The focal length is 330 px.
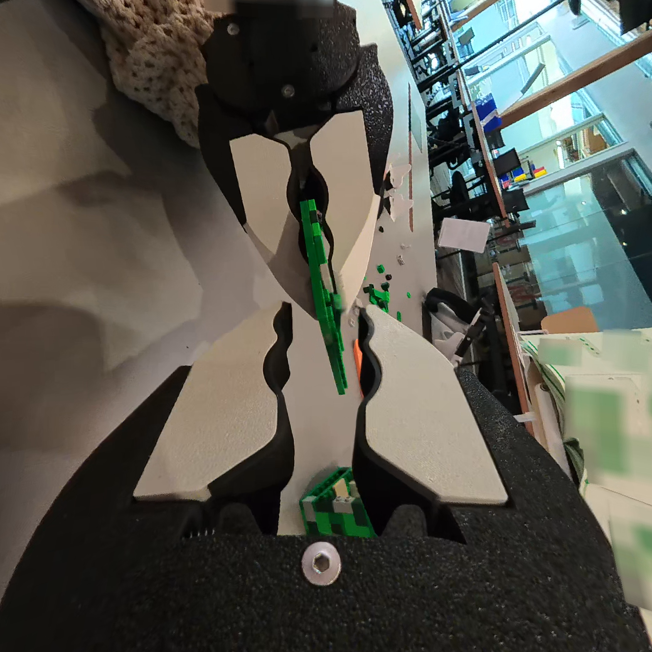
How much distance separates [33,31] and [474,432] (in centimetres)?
29.3

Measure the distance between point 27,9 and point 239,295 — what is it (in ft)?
0.641

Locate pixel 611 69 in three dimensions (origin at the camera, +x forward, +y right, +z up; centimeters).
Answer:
(402.8, 339.6, 303.5)

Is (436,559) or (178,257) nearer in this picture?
(436,559)

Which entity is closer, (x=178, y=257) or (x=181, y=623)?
(x=181, y=623)

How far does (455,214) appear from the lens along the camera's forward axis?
3311mm

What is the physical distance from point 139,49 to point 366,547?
26.8cm

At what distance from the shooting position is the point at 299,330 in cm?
31.8

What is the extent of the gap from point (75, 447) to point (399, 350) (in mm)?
158

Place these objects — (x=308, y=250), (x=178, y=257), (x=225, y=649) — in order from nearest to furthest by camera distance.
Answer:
(x=225, y=649)
(x=308, y=250)
(x=178, y=257)

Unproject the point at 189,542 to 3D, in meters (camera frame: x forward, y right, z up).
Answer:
(0.052, -0.021, -0.034)

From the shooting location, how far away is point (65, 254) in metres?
0.173

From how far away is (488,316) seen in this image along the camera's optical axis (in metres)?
0.623

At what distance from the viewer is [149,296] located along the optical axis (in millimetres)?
205

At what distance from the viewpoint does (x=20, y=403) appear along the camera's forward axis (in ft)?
0.473

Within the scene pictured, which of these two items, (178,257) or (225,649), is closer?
(225,649)

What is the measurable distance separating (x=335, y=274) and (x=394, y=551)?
0.115m

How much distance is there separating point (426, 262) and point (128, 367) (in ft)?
2.431

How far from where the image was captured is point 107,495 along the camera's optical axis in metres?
0.061

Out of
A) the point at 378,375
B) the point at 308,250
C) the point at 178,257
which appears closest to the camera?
the point at 378,375

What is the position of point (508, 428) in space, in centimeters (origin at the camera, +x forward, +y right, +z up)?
(7.6, 4.2, -2.3)

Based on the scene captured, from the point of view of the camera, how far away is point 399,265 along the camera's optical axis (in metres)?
0.604

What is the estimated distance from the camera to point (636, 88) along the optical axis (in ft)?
15.843
